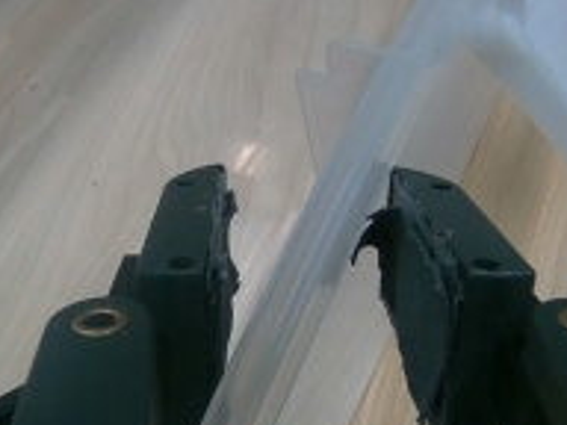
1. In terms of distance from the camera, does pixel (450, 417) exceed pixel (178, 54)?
No
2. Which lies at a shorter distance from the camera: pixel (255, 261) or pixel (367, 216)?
Pixel (367, 216)
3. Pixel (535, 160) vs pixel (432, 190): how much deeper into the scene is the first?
11 centimeters
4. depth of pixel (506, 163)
21 centimeters
